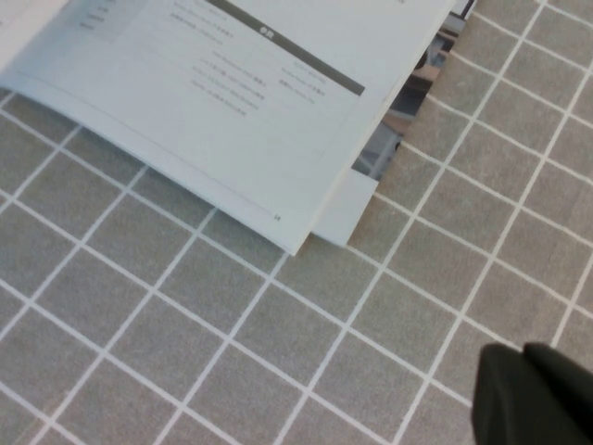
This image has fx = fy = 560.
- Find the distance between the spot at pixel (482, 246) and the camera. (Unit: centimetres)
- Approximately 31.9 centimetres.
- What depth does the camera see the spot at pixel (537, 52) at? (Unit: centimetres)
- That's 37.4 centimetres.
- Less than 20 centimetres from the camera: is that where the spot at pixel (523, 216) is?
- no
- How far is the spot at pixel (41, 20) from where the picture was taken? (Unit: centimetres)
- Roughly 33.7 centimetres.
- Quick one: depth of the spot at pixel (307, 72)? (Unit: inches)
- It's about 13.3 inches away.
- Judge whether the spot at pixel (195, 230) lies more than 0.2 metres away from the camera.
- yes
